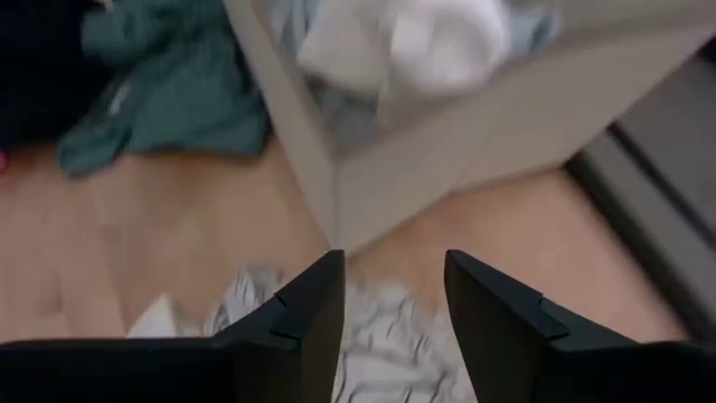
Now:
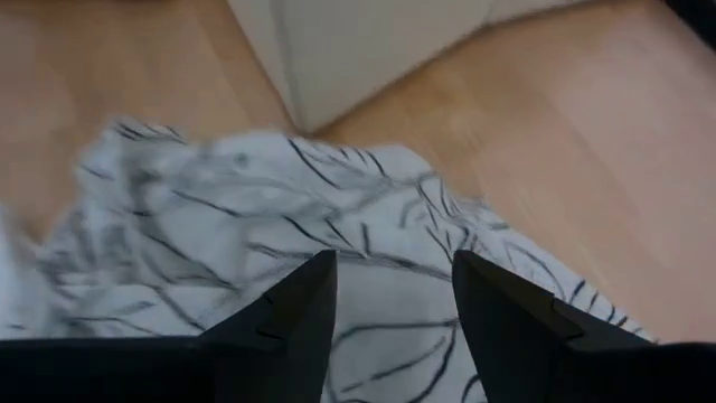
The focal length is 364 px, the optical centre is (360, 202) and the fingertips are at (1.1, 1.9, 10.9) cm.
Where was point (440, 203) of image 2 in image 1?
[409, 322]
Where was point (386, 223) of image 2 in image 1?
[381, 333]
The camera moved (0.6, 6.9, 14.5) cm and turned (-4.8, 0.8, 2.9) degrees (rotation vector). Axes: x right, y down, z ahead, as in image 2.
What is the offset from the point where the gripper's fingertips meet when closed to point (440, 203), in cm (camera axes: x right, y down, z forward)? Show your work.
Same point in image 1: (409, 322)
Lens distortion: small
Corrected for the turn = (409, 322) rotated by (4.8, -0.8, -2.9) degrees = (408, 286)
Disparity in y = 286 - 203 = 83 px
Pixels from centre = 286 - 202 = 84 px
Depth = (focal length * move down - pixels from centre * move ahead) / disparity = (364 * 6.9 - 84 * 14.5) / 83 = (2511.6 - 1218) / 83 = 1293.6 / 83 = 15.6 cm
Right of the camera = (x - centre x) * depth / focal length = (440 - 360) * 15.6 / 364 = 3.4 cm
Down from the camera = (y - centre y) * depth / focal length = (203 - 202) * 15.6 / 364 = 0.0 cm
Offset = (right, down, depth) - fingertips = (3.4, 0.0, 15.6) - (1.1, 1.9, 10.9) = (2.3, -1.9, 4.7) cm
Between the fingers? no
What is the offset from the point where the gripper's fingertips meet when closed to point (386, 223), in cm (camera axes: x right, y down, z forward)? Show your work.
Same point in image 1: (381, 333)
Lens distortion: small
Corrected for the turn = (381, 333) rotated by (4.8, -0.8, -2.9) degrees = (381, 298)
Disparity in y = 298 - 223 = 75 px
Pixels from centre = 298 - 202 = 96 px
Depth = (focal length * move down - pixels from centre * move ahead) / disparity = (364 * 6.9 - 96 * 14.5) / 75 = (2511.6 - 1392) / 75 = 1119.6 / 75 = 14.9 cm
Right of the camera = (x - centre x) * depth / focal length = (386 - 360) * 14.9 / 364 = 1.1 cm
Down from the camera = (y - centre y) * depth / focal length = (223 - 202) * 14.9 / 364 = 0.9 cm
Offset = (right, down, depth) - fingertips = (1.1, 0.9, 14.9) - (1.1, 1.9, 10.9) = (0.0, -1.0, 4.0) cm
Between the fingers? no
